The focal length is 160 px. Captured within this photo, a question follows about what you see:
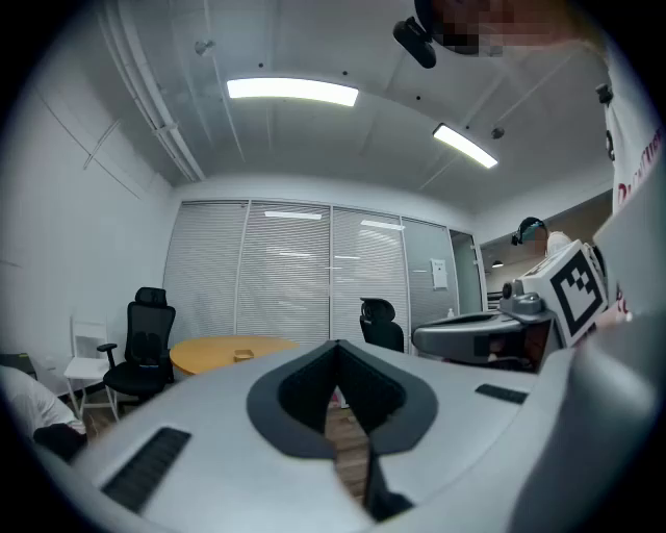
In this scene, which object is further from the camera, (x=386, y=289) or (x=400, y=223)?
(x=400, y=223)

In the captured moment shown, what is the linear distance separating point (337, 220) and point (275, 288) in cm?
109.2

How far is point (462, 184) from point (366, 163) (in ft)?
7.41

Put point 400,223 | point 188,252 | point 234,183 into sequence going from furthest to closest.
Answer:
point 400,223 > point 234,183 > point 188,252

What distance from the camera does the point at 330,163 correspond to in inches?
79.92

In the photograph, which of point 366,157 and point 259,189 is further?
point 366,157

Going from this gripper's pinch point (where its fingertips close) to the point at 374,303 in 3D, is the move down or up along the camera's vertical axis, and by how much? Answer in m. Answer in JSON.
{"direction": "down", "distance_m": 0.176}

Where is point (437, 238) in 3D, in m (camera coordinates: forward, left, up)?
(2.212, -1.655, 0.441)

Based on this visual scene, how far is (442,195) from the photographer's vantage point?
2498mm

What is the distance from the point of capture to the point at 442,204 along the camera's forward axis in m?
2.44

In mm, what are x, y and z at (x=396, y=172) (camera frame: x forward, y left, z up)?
(2302, -1067, 1587)

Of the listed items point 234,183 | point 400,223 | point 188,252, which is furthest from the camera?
point 400,223

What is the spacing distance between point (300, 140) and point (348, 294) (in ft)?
7.46

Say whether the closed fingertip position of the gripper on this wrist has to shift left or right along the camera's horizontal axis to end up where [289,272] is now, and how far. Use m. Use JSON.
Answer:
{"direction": "left", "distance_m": 0.477}

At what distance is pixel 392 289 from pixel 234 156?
110.69 inches

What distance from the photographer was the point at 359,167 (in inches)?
84.10

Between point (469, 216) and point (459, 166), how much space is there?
1.09 meters

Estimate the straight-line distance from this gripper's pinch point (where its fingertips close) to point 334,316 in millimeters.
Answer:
1614

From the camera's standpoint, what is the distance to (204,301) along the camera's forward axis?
4.545ft

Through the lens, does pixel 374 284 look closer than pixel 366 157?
Yes

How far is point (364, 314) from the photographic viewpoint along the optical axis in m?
1.03

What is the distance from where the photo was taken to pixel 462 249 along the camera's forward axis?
106.79 inches

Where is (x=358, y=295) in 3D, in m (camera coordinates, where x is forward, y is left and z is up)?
(1.755, -0.285, -0.326)

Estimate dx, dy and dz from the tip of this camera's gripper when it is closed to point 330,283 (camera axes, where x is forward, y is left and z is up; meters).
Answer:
(1.609, 0.041, -0.136)

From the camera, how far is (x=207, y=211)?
61.38 inches

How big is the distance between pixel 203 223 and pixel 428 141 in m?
3.34

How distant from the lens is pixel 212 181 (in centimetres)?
160.7
